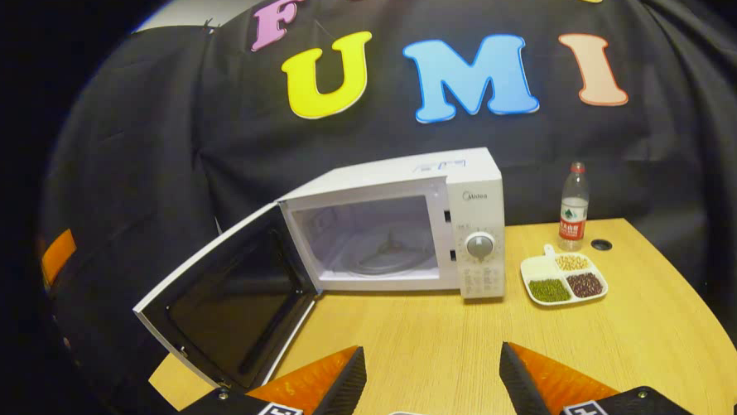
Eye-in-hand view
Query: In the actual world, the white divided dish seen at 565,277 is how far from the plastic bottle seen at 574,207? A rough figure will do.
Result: Around 19 cm.
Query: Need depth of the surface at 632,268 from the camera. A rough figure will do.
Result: It's 34 cm away.
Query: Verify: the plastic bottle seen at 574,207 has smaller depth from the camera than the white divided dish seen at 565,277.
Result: no
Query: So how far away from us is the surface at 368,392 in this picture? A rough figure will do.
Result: Close to 29 cm.
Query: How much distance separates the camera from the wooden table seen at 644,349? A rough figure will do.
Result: That's 17 cm.
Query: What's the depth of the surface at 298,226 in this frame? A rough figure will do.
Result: 51 cm.
